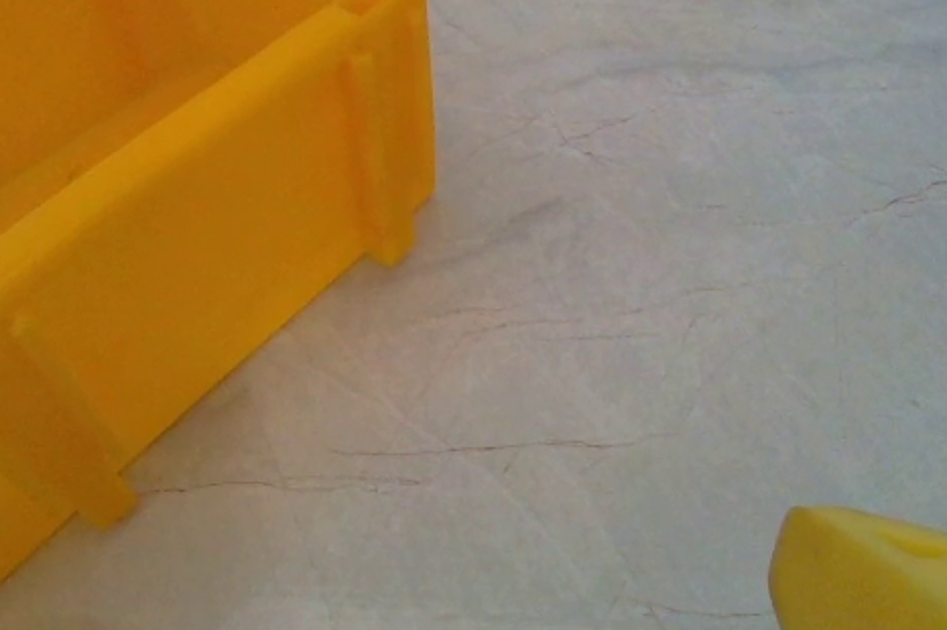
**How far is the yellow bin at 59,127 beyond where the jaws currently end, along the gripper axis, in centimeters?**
Approx. 16.1cm

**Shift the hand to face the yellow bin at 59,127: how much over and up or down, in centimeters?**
Left: 9.2cm and up: 0.1cm

